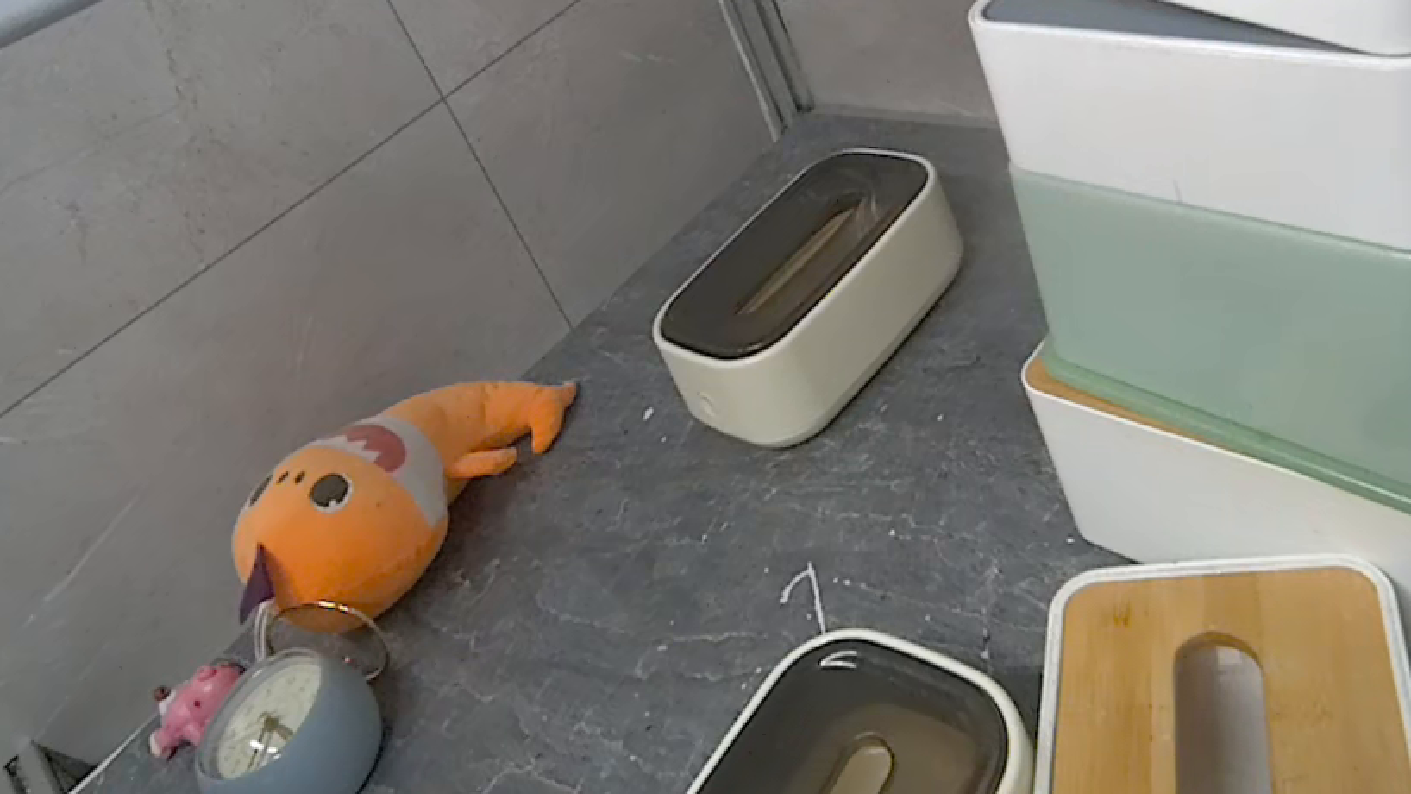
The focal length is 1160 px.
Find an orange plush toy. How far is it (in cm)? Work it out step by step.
Position in the image: (335, 535)
Opposite edges: (338, 434), (442, 537)
Apparent size = sqrt((442 - 338)**2 + (537 - 434)**2) = 146 px
True size ~ 8.3 cm
Depth = focal length * true size / apparent size = 1160 * 8.3 / 146 = 65.9 cm
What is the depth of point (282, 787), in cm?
57.7
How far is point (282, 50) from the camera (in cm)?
78.4
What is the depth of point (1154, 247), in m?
0.410
